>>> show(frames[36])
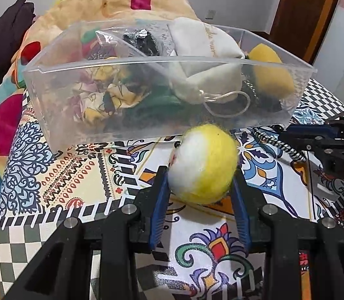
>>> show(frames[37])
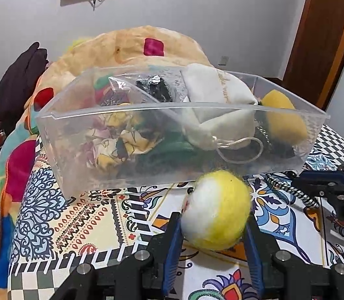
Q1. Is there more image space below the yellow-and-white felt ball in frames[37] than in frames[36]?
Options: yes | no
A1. no

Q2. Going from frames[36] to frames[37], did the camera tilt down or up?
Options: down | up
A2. up

